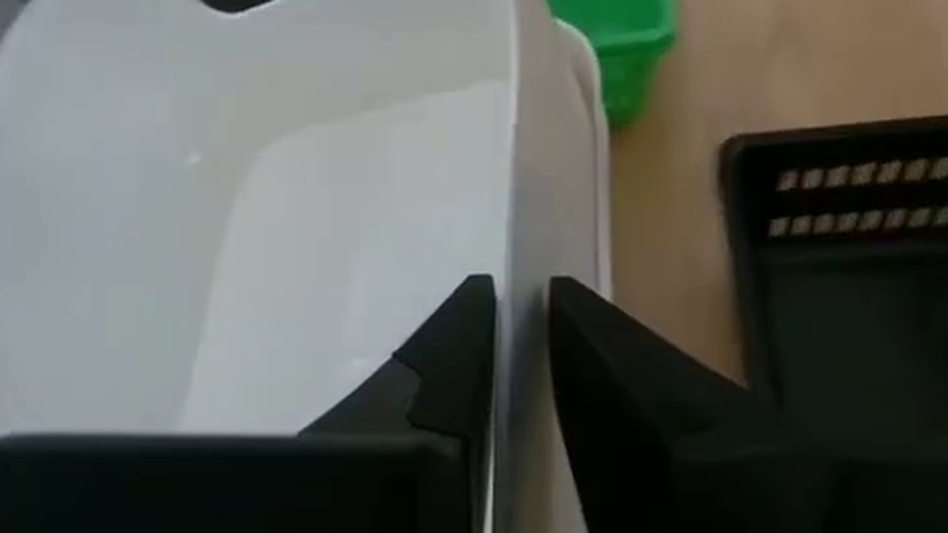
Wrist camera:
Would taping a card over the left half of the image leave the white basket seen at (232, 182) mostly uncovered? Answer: no
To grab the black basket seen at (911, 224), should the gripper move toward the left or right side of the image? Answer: right
